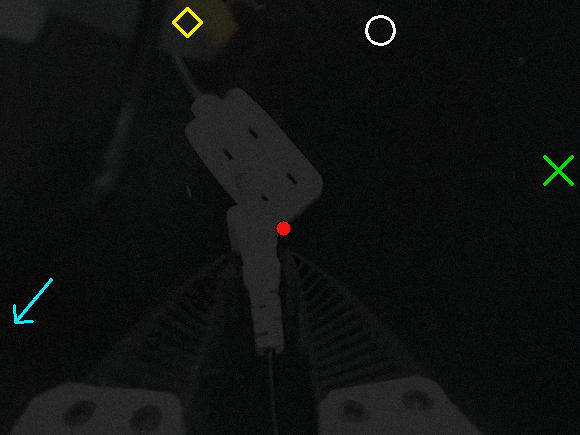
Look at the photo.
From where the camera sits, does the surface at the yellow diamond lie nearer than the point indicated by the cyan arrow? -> yep
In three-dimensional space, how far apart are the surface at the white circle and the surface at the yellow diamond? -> A straight line from the surface at the white circle to the surface at the yellow diamond would be 10.5 centimeters long.
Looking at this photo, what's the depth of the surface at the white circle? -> Along the camera's viewing axis, the surface at the white circle is 17.1 centimeters out.
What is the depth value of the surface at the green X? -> The surface at the green X appears at a camera distance of 16.7 centimeters.
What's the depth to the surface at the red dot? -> The estimated depth of the surface at the red dot from the camera is 16.5 centimeters.
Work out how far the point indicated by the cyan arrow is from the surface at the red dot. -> Measured in 3D, the distance from the point indicated by the cyan arrow to the surface at the red dot is 11.3 centimeters.
